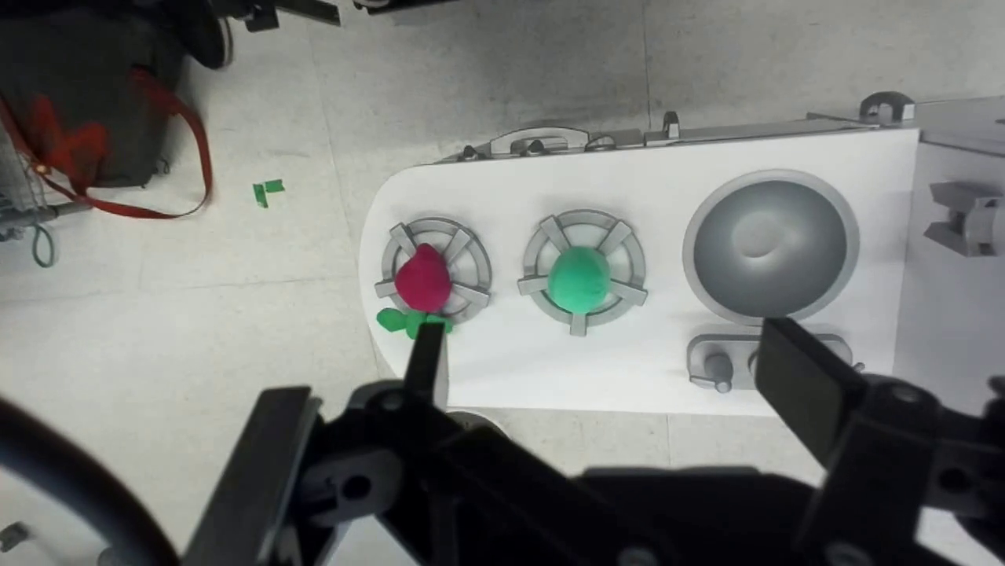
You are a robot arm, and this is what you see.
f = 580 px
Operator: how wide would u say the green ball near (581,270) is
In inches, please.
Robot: About 2.5 in.
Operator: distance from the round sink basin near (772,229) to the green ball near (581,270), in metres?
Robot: About 0.213 m.
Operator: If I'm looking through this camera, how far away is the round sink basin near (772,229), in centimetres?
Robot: About 61.1 cm.
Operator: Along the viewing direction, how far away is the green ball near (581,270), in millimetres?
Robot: About 583 mm.
